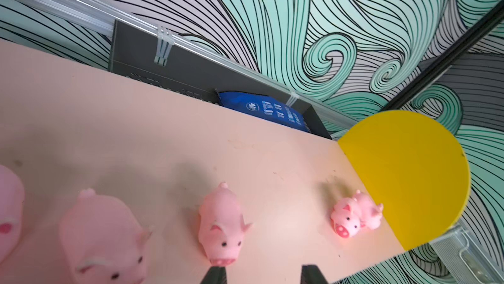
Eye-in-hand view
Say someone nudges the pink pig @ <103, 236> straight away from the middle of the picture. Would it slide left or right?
Left.
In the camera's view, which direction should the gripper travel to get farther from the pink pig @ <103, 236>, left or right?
Right.
